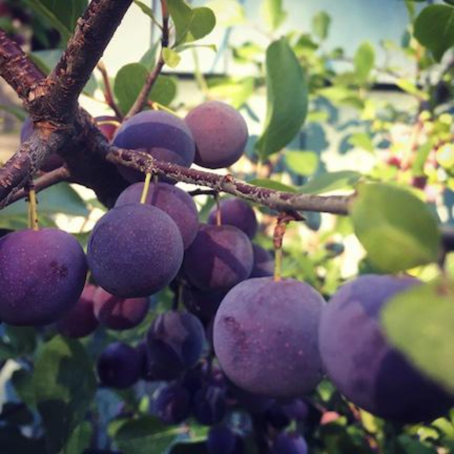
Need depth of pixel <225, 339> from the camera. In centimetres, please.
Depth: 20.1 centimetres.
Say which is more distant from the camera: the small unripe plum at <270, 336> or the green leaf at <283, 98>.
The more distant is the green leaf.
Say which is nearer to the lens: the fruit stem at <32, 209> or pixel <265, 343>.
Pretty sure it's pixel <265, 343>.
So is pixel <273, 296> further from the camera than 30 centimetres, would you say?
Nope.
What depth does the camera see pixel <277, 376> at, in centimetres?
I'd say 19.1 centimetres.
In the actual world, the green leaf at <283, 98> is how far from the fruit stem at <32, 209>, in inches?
Close to 5.7 inches.
